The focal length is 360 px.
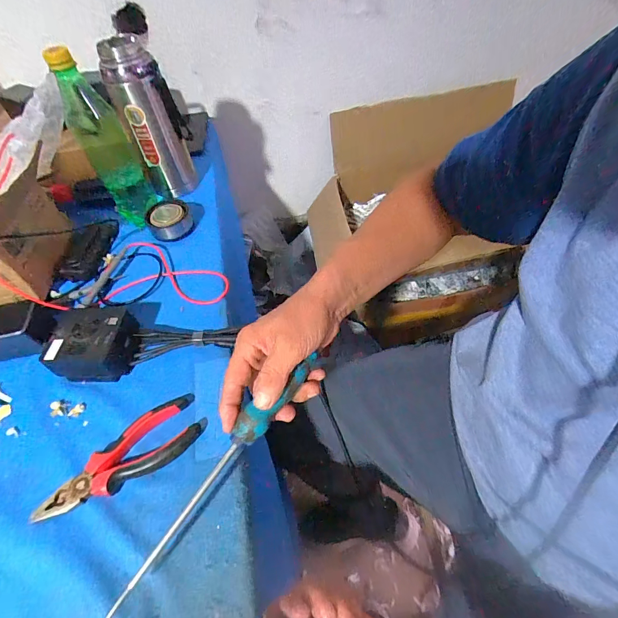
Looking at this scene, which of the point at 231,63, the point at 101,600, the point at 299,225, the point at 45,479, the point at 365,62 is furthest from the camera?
the point at 299,225

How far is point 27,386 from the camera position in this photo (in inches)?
16.55

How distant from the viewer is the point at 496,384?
0.35 meters

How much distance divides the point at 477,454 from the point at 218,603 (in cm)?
27.3

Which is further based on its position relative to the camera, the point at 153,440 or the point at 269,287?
the point at 269,287

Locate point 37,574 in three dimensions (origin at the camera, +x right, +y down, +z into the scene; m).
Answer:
(-0.235, 0.230, 0.309)

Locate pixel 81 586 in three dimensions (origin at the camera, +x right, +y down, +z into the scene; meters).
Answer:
(-0.192, 0.233, 0.301)

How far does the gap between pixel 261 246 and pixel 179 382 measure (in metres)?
0.64

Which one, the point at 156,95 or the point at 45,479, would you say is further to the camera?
the point at 156,95

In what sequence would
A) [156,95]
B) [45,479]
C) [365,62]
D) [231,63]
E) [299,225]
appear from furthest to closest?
[299,225] → [365,62] → [231,63] → [156,95] → [45,479]

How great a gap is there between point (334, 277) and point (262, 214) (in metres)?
0.75

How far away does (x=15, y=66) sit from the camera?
0.72 meters

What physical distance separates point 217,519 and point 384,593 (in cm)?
68.9

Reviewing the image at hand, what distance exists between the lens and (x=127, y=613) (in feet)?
0.93

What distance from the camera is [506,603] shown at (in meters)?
0.37

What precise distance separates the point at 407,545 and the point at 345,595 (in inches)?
7.63

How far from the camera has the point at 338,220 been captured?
3.516 ft

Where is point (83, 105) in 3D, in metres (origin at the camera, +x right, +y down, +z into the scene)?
(-0.290, -0.262, 0.461)

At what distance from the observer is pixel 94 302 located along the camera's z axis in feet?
1.61

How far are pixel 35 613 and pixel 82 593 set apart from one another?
3.8 centimetres

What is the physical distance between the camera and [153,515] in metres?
0.33

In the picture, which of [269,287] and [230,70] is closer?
[230,70]

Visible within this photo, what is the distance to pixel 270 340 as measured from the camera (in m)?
0.31
